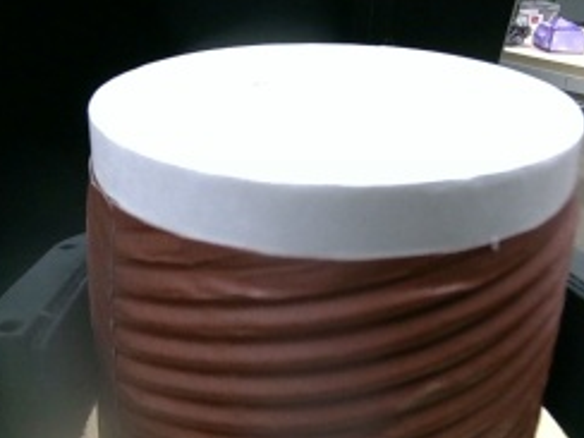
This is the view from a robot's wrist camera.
Input: What's the distance from my viewpoint to point 25,137, in centimeters? A rough figure will do. Digits only.
Output: 113
Input: What's the distance from my viewpoint to point 118,46, in centimeters? A rough figure will do. Digits only.
Output: 116
Input: What's the distance from my viewpoint to point 223,29, in centimeters? A rough figure will do. Digits only.
Output: 128
Input: What's the distance from my viewpoint to point 271,17, in centimeters? A rough figure will do. Digits only.
Output: 134
Input: What's the distance from my viewpoint to point 527,51, in centimeters? A rough figure will do. Digits only.
Output: 151
Input: What's the distance from my viewpoint to point 29,34, in centimeters? A rough figure will do. Digits only.
Output: 105
Input: how far is it point 573,58 to point 25,137
[centimeters] A rough figure will do. Digits only.
Output: 139
Input: How far from the camera would you say point 573,58 is, in centimeters? A rough figure will do. Digits only.
Output: 142
